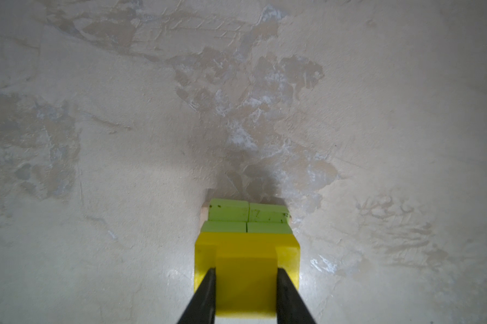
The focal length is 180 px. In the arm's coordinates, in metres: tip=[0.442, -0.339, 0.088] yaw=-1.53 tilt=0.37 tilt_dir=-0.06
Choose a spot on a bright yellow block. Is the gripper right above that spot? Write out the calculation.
Bright yellow block: pixel (245, 257)
Where the gripper would land: (245, 263)
Offset right in the image ≈ -0.001 m
Offset up in the image ≈ 0.006 m
Image right, in the arm's axes = (cos(yaw), sin(yaw)) = (cos(-1.53), sin(-1.53)) = (0.041, -0.999)
Image up, in the arm's axes = (-sin(yaw), cos(yaw)) = (0.999, 0.041)
Move = offset right × image right + offset up × image up = -0.001 × (0.041, -0.999) + 0.006 × (0.999, 0.041) = (0.006, 0.001) m
Target = tip + move = (0.442, -0.339) + (0.006, 0.001) = (0.448, -0.338) m
Length of the move = √(0.006² + 0.001²) = 0.006 m
Lined up (within 0.02 m)? 0.006 < 0.02, so yes
